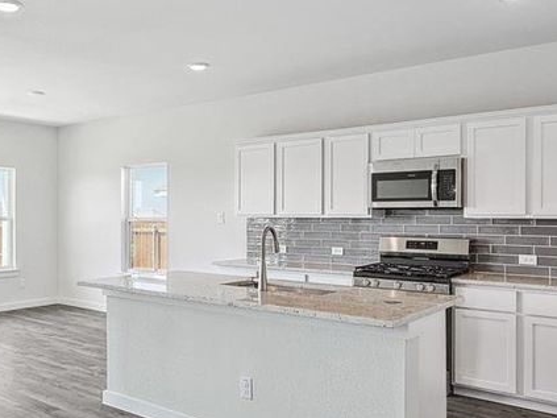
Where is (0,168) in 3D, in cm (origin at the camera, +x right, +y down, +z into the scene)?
(-370, -55, 730)

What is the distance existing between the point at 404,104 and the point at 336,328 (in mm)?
2959

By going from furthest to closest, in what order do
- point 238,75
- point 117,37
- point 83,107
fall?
point 83,107, point 238,75, point 117,37

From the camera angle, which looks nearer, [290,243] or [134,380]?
[134,380]

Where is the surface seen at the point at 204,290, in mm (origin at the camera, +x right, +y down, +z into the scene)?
(-450, 486, 3454)

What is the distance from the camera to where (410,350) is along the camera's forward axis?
112 inches

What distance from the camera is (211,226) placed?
657 centimetres

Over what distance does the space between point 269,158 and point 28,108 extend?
123 inches

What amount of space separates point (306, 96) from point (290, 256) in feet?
5.23

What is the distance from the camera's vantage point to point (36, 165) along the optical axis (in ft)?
25.5

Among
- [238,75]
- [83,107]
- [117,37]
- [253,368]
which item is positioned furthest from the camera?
[83,107]

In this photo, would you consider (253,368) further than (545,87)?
No

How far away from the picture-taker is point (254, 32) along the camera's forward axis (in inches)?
163

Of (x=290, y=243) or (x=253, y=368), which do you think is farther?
(x=290, y=243)

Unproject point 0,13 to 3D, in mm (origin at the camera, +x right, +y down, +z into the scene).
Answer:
(-1785, -1259, 3528)

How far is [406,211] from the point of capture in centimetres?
535

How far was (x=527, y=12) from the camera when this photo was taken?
4.04m

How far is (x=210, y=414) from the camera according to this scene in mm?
3456

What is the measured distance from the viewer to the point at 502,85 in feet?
16.4

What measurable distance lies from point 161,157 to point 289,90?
1.89m

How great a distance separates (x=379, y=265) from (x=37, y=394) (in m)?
2.92

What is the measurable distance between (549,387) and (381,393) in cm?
189

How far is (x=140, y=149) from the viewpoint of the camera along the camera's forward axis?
7.21m
